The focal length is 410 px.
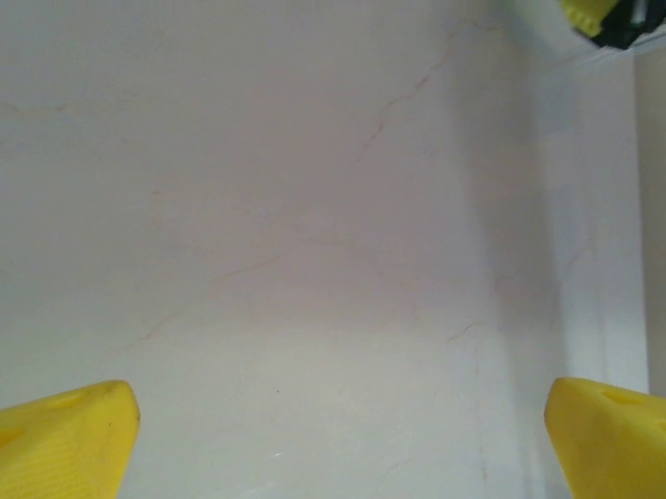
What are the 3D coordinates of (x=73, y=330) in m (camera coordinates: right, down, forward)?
(-0.092, 0.029, 0.143)

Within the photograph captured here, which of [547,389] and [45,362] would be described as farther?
[547,389]

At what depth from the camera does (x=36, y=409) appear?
7.7cm

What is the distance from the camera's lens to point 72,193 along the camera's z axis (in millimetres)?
145

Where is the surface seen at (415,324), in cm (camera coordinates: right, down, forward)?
(5.2, 4.8, 26.0)

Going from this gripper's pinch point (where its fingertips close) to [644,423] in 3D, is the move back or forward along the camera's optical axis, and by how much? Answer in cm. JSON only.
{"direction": "back", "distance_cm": 2.5}

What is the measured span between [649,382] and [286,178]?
70.9 cm

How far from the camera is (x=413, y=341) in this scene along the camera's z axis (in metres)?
0.257

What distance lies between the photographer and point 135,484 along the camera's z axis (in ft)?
0.497

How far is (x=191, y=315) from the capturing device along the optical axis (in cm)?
17.0

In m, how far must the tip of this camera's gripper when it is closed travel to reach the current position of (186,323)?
0.097

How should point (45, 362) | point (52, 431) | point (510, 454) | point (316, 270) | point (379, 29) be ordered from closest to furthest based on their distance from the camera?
point (52, 431), point (45, 362), point (316, 270), point (379, 29), point (510, 454)

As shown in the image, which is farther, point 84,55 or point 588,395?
point 84,55

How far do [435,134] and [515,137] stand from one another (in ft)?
0.400

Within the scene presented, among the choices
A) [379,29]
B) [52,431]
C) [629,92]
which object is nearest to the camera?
[52,431]

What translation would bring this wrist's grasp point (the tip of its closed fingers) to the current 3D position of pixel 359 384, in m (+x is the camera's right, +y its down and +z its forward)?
(0.013, 0.040, 0.133)

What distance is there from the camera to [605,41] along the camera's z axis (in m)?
0.350

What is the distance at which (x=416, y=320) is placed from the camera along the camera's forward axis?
0.856 ft

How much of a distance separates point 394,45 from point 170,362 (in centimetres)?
23.1

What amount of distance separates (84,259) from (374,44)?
0.204m

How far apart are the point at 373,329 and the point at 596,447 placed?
0.161 m

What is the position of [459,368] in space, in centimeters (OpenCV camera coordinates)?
(8.9, 8.4, 28.7)

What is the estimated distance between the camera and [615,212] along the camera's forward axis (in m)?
0.529

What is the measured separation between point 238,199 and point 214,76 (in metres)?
0.056

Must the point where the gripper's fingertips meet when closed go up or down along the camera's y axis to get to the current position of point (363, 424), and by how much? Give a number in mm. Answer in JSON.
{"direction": "down", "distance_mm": 63}

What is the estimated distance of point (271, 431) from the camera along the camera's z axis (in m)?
0.189

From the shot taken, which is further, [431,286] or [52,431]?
[431,286]
